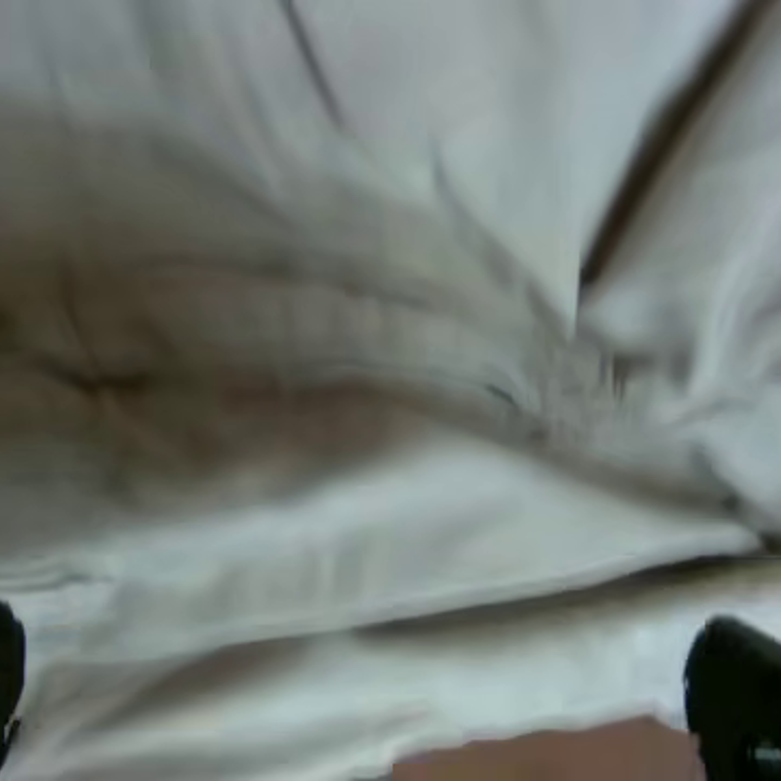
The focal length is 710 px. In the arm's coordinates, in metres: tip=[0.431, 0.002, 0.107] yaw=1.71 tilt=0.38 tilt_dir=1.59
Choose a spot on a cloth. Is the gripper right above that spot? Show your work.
Cloth: pixel (200, 398)
Going straight down, the gripper lands at: (197, 324)
Offset right in the image: about -0.001 m
Offset up in the image: about -0.023 m
Image right, in the arm's axes = (cos(yaw), sin(yaw)) = (cos(1.71), sin(1.71)) = (-0.139, 0.990)
Image up, in the arm's axes = (-sin(yaw), cos(yaw)) = (-0.990, -0.139)
Move = offset right * image right + offset up * image up = -0.001 * (-0.139, 0.990) + (-0.023) * (-0.990, -0.139) = (0.023, 0.002) m
Target = tip + move = (0.431, 0.002) + (0.023, 0.002) = (0.454, 0.004) m
Length of the move = sqrt(0.023^2 + 0.002^2) = 0.023 m
Lined up (within 0.02 m)? 0.023 >= 0.02, so no
